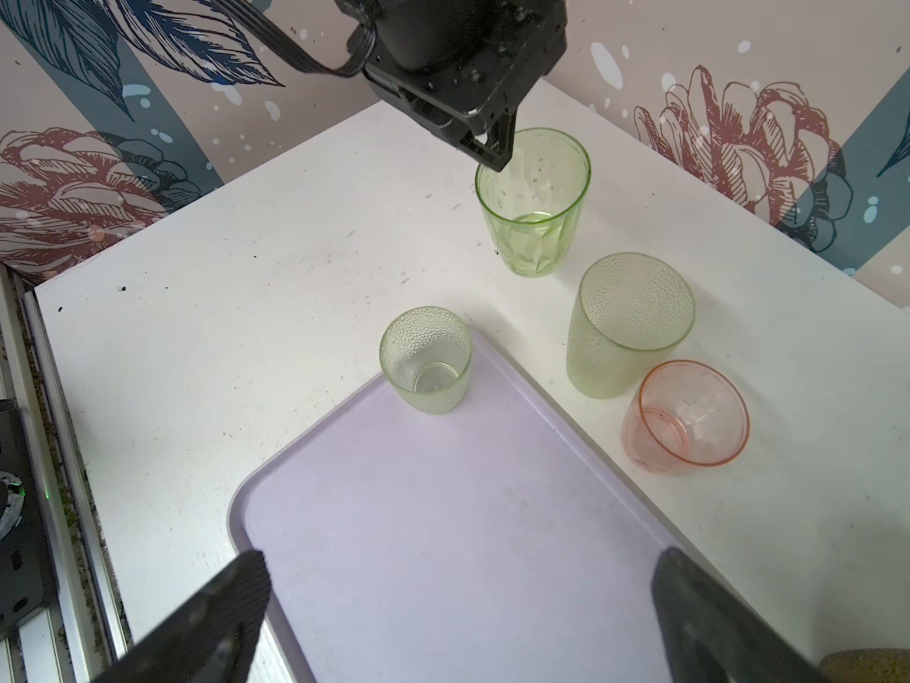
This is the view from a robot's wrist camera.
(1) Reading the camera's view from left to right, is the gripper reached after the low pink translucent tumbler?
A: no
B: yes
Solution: A: no
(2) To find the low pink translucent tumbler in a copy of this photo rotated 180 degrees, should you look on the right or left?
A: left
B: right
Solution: A: left
